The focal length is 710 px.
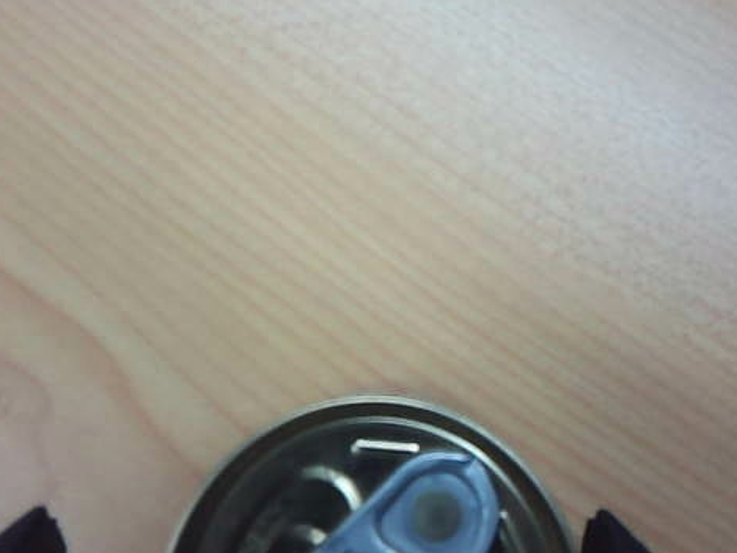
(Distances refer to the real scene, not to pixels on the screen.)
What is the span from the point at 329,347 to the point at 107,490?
4.7 cm

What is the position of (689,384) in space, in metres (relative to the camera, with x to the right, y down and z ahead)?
(0.059, 0.020, 0.130)

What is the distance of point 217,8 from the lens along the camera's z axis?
143 millimetres

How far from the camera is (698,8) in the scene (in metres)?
0.14

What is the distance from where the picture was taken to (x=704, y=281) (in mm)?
132

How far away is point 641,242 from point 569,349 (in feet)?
0.08

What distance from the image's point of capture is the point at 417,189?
0.14 m

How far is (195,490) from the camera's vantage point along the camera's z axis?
0.13 metres

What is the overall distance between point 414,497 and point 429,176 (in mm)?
64

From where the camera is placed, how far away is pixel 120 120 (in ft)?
0.46

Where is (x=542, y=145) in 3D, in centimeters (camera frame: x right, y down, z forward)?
(3.4, -2.5, 13.7)

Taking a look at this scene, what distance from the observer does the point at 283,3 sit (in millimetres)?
142

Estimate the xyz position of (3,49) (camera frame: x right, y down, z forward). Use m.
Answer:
(-0.072, -0.045, 0.143)

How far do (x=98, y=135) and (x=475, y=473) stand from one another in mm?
96

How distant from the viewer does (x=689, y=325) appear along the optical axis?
131 mm

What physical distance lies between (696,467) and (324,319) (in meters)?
0.07

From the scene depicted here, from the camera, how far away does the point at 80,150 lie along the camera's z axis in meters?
0.14

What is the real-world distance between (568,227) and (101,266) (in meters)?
0.09
